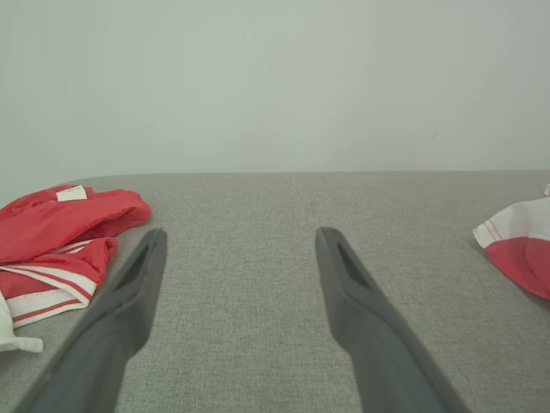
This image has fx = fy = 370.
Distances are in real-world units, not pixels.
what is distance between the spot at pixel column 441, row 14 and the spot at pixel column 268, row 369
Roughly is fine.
Roughly 57 centimeters.
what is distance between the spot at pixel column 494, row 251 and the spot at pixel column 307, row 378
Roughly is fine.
Roughly 19 centimeters.
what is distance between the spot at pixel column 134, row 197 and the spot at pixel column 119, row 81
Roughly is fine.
Roughly 33 centimeters.
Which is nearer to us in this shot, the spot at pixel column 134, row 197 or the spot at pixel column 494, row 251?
The spot at pixel column 494, row 251.
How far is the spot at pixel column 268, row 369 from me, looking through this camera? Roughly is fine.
Roughly 23 centimeters.
